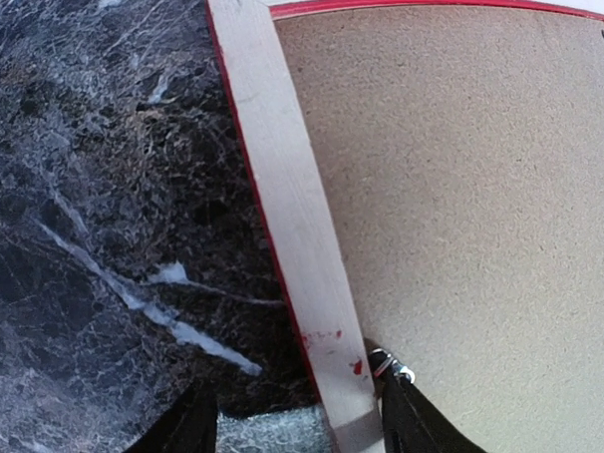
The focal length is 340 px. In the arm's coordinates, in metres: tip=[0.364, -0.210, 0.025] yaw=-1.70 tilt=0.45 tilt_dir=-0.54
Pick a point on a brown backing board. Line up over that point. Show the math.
Brown backing board: at (462, 124)
Spot straight below the gripper: (293, 380)
Offset right in the image ≈ 0.058 m
Offset up in the image ≈ 0.083 m
Image right, in the arm's axes = (cos(yaw), sin(yaw)) = (cos(-1.70), sin(-1.70)) = (-0.129, -0.992)
Image up, in the arm's axes = (-sin(yaw), cos(yaw)) = (0.992, -0.129)
Move = offset right × image right + offset up × image up = 0.058 × (-0.129, -0.992) + 0.083 × (0.992, -0.129) = (0.075, -0.068) m
Target = tip + move = (0.364, -0.210) + (0.075, -0.068) = (0.439, -0.278) m
Distance to move = √(0.075² + (-0.068)²) = 0.101 m
Lined up to begin with (within 0.02 m)? 0.101 ≥ 0.02, so no
